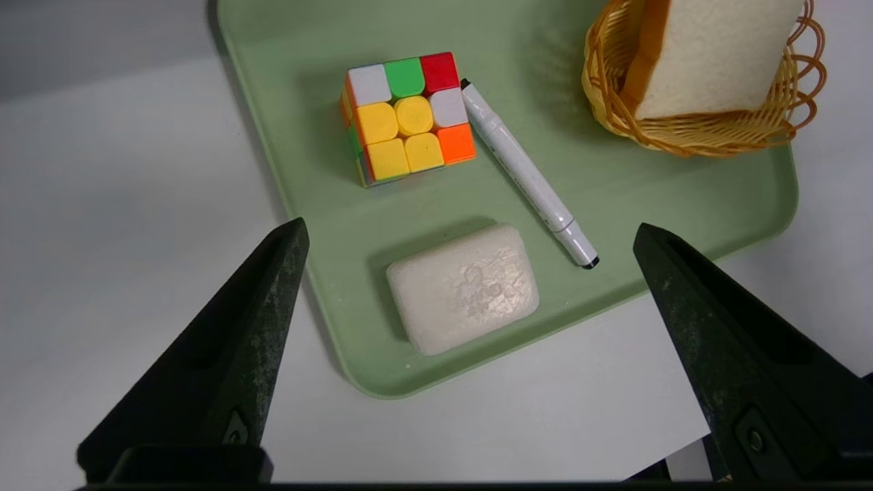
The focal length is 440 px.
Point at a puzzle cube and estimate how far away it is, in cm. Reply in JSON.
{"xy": [401, 101], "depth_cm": 21.9}
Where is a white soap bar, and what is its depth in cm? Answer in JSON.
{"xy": [465, 292], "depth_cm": 26.3}
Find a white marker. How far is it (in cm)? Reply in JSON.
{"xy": [495, 135], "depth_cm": 27.7}
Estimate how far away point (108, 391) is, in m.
0.24
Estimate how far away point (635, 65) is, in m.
0.27
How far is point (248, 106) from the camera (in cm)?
25.0
